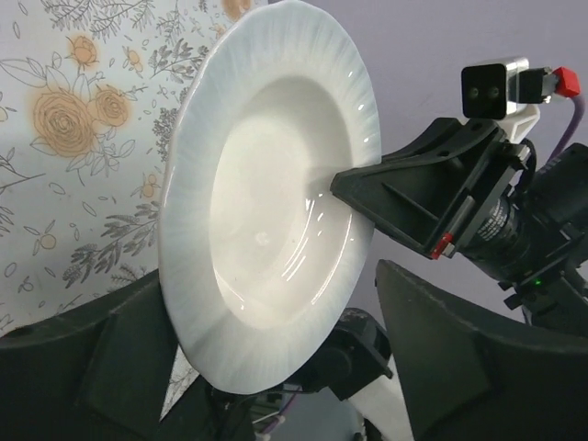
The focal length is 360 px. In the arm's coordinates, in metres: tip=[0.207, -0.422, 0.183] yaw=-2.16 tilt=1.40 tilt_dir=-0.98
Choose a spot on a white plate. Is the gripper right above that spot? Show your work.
White plate: pixel (262, 252)
Spot straight below the gripper: (39, 281)
Gap right in the image ~ 0.042 m
Gap up in the image ~ 0.017 m
Image right, in the arm's axes = (cos(yaw), sin(yaw)) = (cos(-2.16), sin(-2.16)) = (-0.556, -0.831)
Image up, in the arm's axes = (-sin(yaw), cos(yaw)) = (0.831, -0.556)
Move = gap right * image right + gap up * image up = 0.042 * (-0.556, -0.831) + 0.017 * (0.831, -0.556) = (-0.009, -0.044) m
New position = tip + move = (0.207, -0.422) + (-0.009, -0.044) = (0.198, -0.466) m
Distance to move = sqrt((-0.009)**2 + (-0.044)**2) = 0.045 m
Lined up (within 0.02 m)? 0.045 >= 0.02, so no
